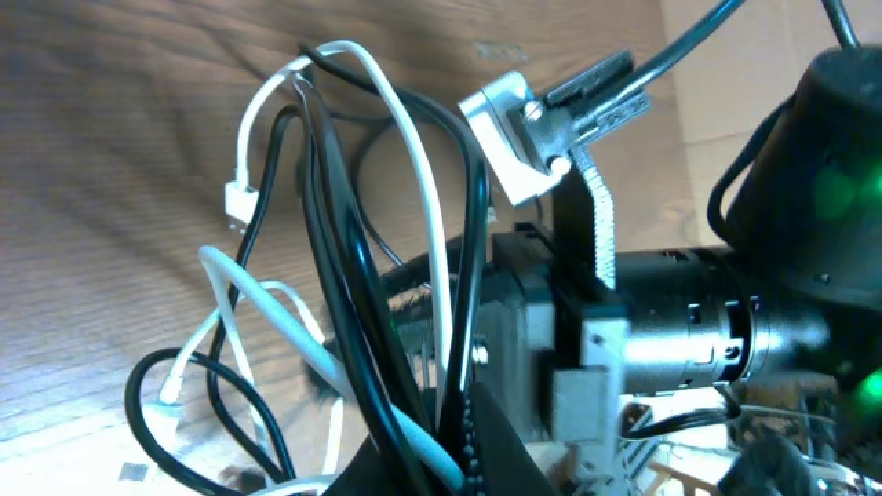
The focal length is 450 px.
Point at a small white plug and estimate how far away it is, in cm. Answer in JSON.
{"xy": [240, 199], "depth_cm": 24.8}
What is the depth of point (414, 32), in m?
0.360
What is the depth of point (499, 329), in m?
0.140
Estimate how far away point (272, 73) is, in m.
0.275
